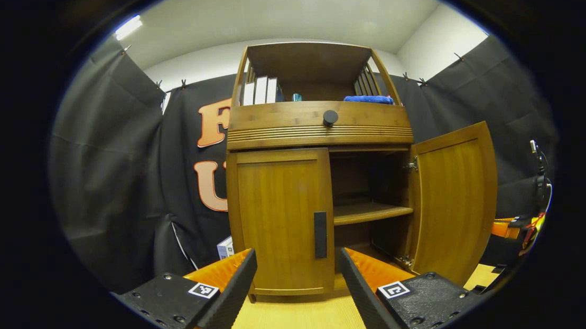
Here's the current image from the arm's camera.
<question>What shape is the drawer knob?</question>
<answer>The drawer knob is round.</answer>
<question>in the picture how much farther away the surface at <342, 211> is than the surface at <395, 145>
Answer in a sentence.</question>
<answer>The surface at <342, 211> is more remote from the camera than the surface at <395, 145> by 12.5 centimetres.</answer>
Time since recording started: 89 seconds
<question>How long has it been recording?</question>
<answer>It has been recording for 89 seconds.</answer>
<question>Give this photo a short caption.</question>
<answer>A robot gripper faces a wooden cabinet with one door open.</answer>
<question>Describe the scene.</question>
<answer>A wooden cabinet stands in front of black curtains, with its right door open and its left door closed. A blue item and some white upright items sit on its top shelf, and two gripper fingers with orange parts reach in from below. Large orange letters hang on the dark backdrop to the left.</answer>
